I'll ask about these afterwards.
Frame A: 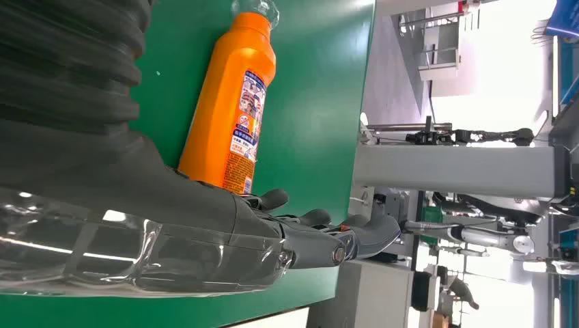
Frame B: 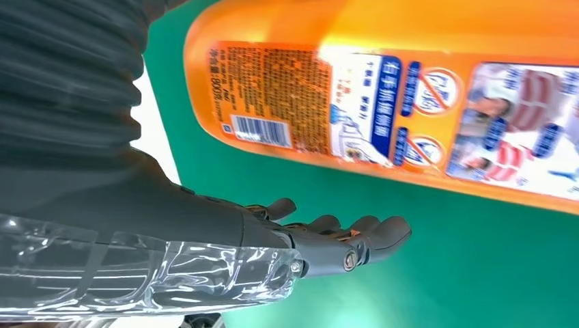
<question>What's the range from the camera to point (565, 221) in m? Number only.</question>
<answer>0.161</answer>
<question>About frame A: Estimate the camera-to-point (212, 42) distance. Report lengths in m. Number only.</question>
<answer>0.368</answer>
